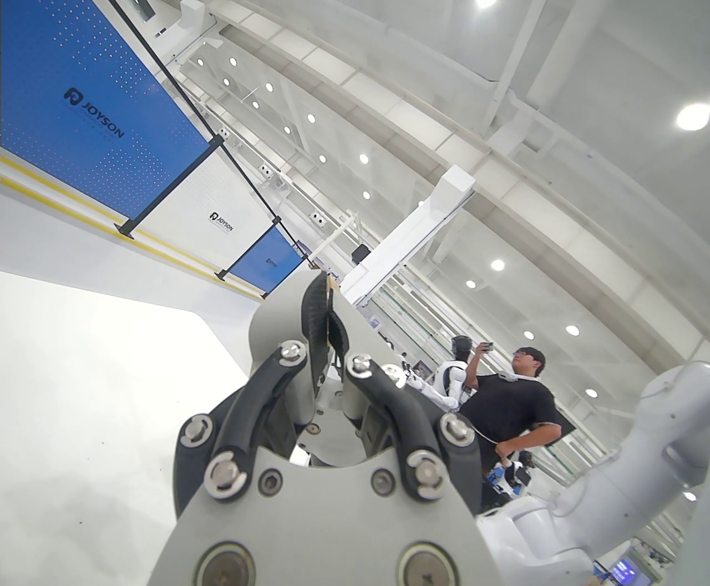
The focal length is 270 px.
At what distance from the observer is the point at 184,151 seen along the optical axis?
82.56 inches

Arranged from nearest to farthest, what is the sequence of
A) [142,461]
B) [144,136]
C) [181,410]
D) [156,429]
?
[142,461]
[156,429]
[181,410]
[144,136]

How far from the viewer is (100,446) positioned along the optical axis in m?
0.264

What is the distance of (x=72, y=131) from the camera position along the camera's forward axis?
1.463m

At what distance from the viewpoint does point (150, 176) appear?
6.676 feet

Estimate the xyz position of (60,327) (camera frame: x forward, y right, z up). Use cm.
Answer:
(32.4, -36.0, -4.0)

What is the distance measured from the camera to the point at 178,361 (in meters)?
0.484

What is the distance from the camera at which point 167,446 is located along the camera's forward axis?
334 millimetres

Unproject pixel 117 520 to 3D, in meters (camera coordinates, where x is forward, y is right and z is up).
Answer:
(0.226, -0.206, -0.211)

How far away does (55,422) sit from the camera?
0.242m

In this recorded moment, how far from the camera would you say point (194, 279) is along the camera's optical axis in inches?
107.75

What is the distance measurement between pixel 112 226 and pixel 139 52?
1249mm

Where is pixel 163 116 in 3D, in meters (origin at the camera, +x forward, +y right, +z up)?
(1.793, -1.225, 1.274)

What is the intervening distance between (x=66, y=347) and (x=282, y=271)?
459.7cm

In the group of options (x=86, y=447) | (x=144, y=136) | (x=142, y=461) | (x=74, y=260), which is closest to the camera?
(x=86, y=447)

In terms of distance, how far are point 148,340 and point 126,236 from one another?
2273mm

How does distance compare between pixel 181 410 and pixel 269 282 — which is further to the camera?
pixel 269 282

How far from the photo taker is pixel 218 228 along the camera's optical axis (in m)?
3.006

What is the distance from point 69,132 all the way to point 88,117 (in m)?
0.145

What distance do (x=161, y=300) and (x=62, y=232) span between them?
69.4cm

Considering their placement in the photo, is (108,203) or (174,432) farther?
(108,203)

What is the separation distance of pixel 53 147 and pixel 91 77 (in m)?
0.477
